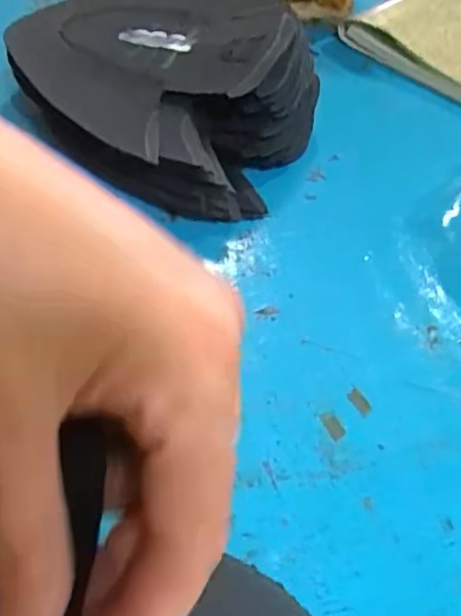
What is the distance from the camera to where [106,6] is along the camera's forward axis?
0.439m

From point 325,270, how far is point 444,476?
0.446 feet

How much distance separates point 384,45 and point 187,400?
1.629ft

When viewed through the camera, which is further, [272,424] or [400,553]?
[272,424]

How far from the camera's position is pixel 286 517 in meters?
0.284

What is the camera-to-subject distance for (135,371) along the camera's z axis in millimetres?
119

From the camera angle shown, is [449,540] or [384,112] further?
[384,112]

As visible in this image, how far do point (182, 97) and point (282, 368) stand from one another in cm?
17.9

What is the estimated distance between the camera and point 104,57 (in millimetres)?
411

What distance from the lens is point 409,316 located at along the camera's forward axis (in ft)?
1.203

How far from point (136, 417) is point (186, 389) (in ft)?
0.040

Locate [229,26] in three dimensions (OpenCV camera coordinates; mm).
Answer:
(-1, -197, 423)

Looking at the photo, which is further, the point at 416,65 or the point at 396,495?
the point at 416,65

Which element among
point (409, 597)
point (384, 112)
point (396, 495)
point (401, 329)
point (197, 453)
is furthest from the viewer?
point (384, 112)

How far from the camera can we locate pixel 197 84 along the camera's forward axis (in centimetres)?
37.9

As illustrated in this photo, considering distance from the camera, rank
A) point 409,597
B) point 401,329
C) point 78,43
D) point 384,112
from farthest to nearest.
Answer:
1. point 384,112
2. point 78,43
3. point 401,329
4. point 409,597

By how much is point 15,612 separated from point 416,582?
197 millimetres

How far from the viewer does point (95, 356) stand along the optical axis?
0.118 meters

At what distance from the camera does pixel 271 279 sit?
37.1cm

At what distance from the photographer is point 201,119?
1.269ft

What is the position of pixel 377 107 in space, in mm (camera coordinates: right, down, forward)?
(117, -160, 489)

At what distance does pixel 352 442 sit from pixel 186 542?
196mm

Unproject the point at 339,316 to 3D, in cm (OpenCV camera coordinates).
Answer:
(6.3, 0.4, 36.2)
